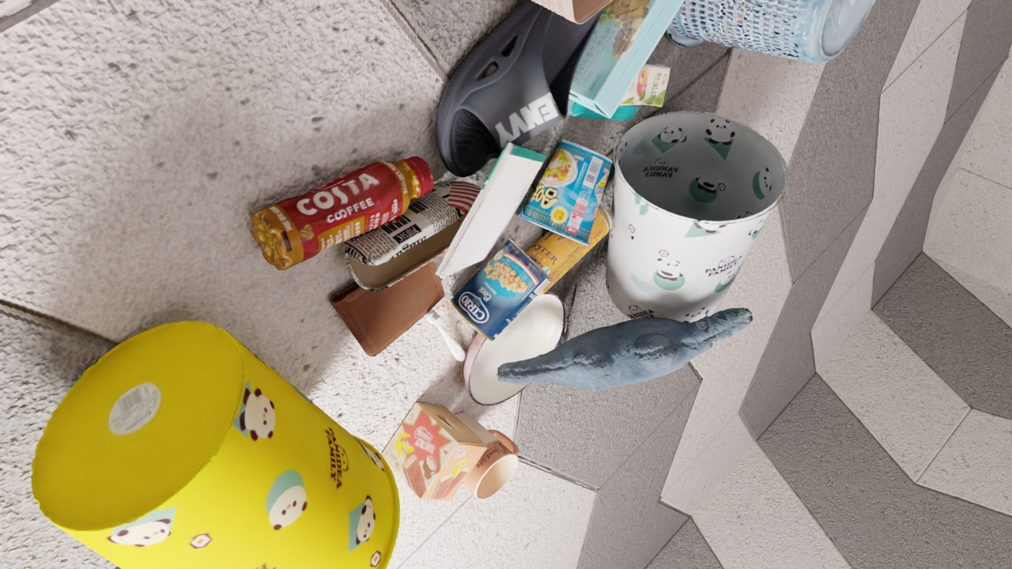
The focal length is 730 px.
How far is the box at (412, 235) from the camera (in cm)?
74.4
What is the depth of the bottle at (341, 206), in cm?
68.1
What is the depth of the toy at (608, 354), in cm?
103.1
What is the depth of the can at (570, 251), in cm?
98.7
